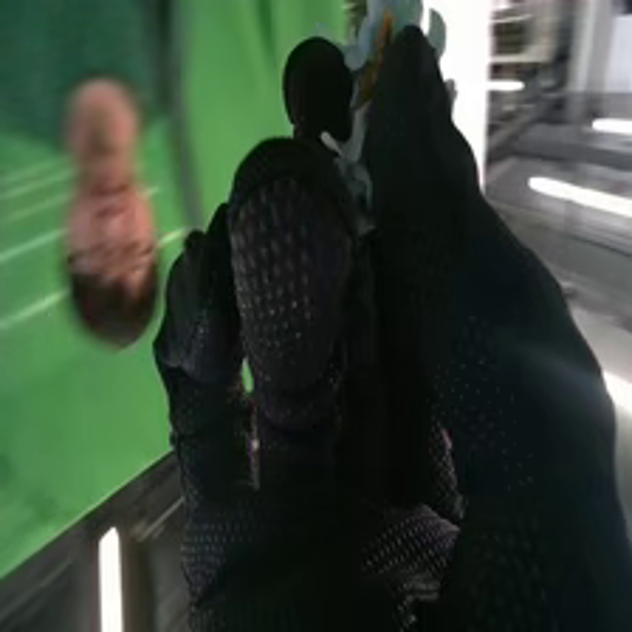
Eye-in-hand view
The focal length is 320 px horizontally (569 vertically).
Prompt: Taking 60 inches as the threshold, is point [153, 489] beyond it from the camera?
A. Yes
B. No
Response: A.

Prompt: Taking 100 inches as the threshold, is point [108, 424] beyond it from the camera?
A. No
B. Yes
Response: A.

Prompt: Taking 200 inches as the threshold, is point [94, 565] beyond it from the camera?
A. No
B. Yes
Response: A.

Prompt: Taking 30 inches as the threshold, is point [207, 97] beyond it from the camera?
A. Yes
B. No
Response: A.

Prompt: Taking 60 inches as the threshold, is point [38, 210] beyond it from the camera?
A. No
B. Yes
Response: A.

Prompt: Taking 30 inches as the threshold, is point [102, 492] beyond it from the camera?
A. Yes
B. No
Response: A.

